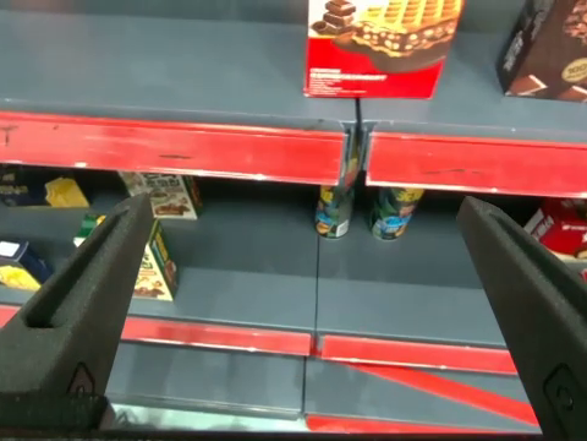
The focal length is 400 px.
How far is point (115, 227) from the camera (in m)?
0.103
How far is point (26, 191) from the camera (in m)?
0.745
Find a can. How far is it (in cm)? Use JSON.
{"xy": [396, 201], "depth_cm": 66.5}
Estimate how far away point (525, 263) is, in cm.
9.4
